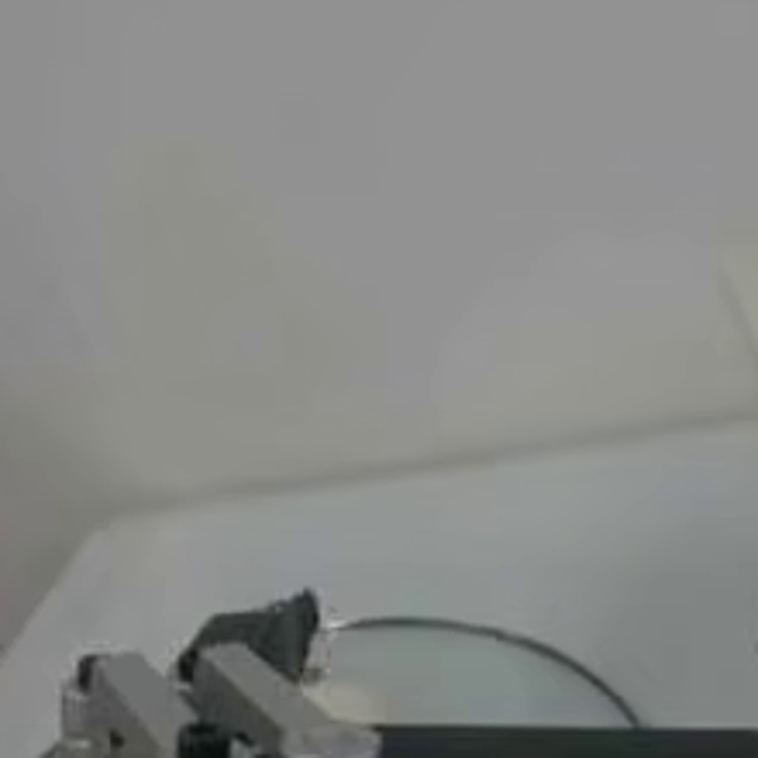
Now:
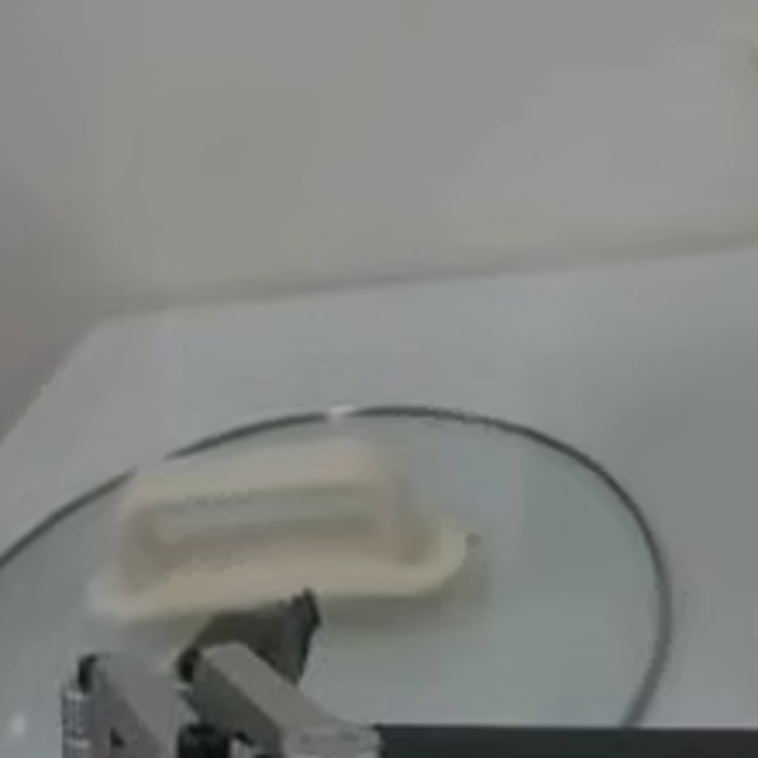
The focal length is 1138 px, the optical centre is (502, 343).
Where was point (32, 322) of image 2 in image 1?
[31, 526]
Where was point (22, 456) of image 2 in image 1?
[18, 682]
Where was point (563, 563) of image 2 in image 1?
out of view
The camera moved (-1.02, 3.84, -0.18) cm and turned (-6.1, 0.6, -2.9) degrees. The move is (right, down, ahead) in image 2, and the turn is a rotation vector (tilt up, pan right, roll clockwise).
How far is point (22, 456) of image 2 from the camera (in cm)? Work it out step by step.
Same point in image 1: (18, 682)
Lens distortion: small
Without the rotation = (18, 682) rotated by (6.1, -0.6, 2.9) degrees = (3, 531)
Shift in y = 531 − 456 = 75 px
Pixels from centre = 531 − 343 = 188 px
Depth = (focal length × move down − pixels from centre × move ahead) ÷ shift = (1138 × 3.84 − 188 × (-0.18)) ÷ 75 = (4369.92 − (-33.84)) ÷ 75 = 4403.76 ÷ 75 = 58.7 cm
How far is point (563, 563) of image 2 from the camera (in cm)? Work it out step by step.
Same point in image 1: out of view, so can't triangulate
Depth by eye ≈ 44.4 cm
